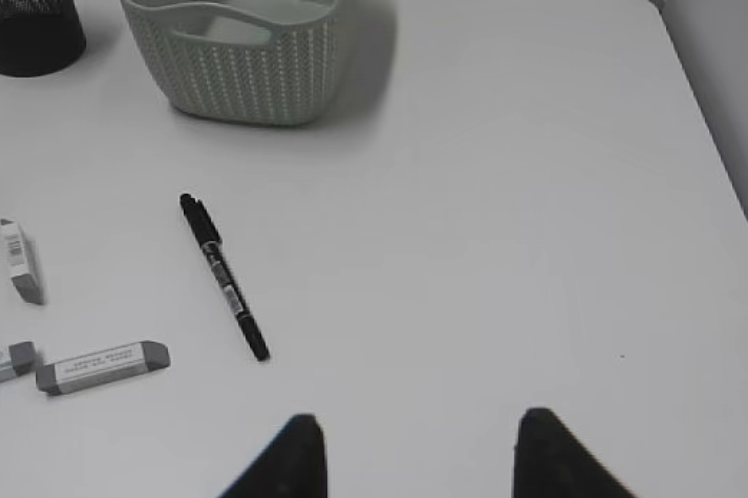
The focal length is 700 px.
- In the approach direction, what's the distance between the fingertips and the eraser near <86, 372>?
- 23.3 cm
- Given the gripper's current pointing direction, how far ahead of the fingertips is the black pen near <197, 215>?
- 33.9 cm
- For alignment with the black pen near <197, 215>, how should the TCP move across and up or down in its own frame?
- left 13.8 cm, down 5.4 cm
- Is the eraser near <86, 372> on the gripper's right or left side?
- left
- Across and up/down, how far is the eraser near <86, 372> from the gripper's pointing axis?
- left 17.4 cm, down 10.8 cm
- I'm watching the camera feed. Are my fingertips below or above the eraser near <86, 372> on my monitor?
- below
